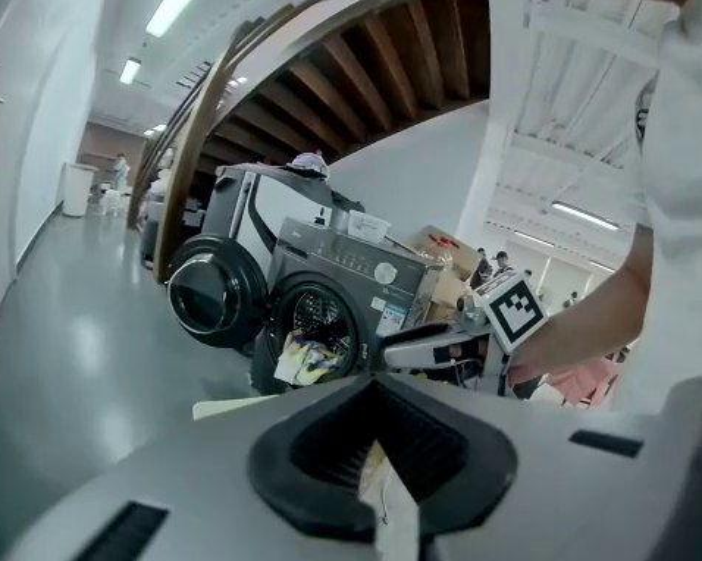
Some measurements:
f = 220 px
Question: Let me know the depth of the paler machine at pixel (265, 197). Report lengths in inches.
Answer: About 41.9 inches

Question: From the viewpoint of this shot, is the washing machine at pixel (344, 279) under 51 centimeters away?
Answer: No

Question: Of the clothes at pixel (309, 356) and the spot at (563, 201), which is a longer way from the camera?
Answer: The spot at (563, 201)

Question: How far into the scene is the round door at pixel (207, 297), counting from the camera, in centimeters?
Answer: About 78.1 centimeters

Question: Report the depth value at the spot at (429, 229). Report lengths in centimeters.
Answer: About 191.2 centimeters

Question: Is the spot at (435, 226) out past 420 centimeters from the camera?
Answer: No

